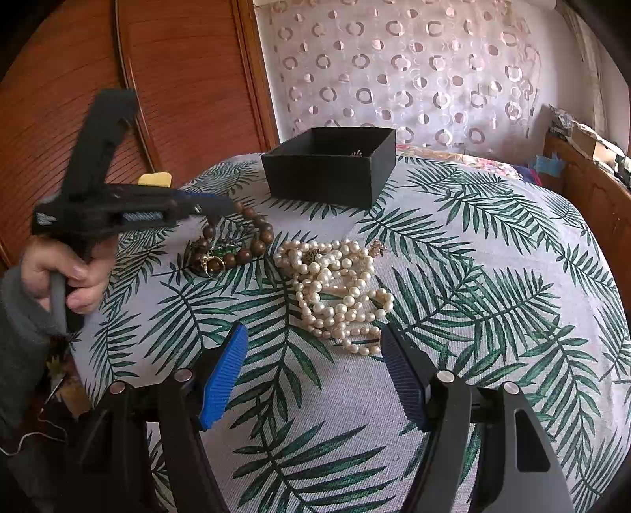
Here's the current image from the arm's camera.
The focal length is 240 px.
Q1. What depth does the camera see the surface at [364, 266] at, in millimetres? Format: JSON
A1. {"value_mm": 174}

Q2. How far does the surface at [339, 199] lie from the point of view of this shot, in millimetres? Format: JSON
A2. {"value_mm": 246}

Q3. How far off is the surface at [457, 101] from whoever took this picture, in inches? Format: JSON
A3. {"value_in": 52}

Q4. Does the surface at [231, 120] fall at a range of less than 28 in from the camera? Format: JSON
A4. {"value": false}

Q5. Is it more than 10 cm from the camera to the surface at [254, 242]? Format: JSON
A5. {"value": true}

